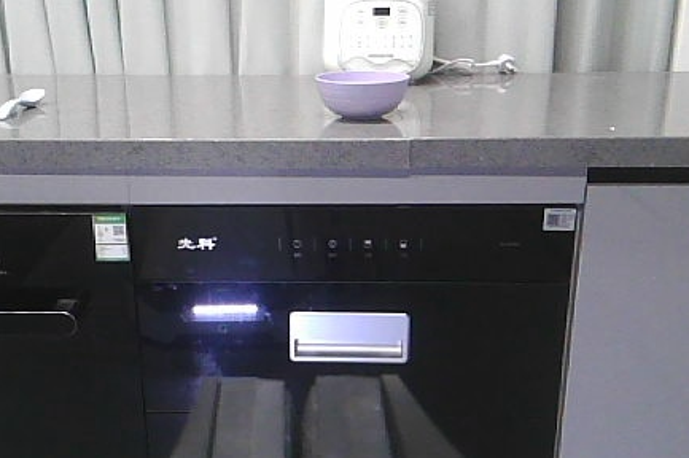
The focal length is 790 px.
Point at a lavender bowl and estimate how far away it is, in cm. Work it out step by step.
Location: (354, 93)
Edge pixels: (320, 94), (403, 94)
Apparent span = 403 - 320 = 83 px
True span ≈ 11.4 cm
Distance = focal length * true span / apparent span = 790 * 11.4 / 83 = 108.5 cm
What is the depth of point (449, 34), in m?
1.576
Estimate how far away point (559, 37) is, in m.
1.584
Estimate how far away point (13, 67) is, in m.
1.637
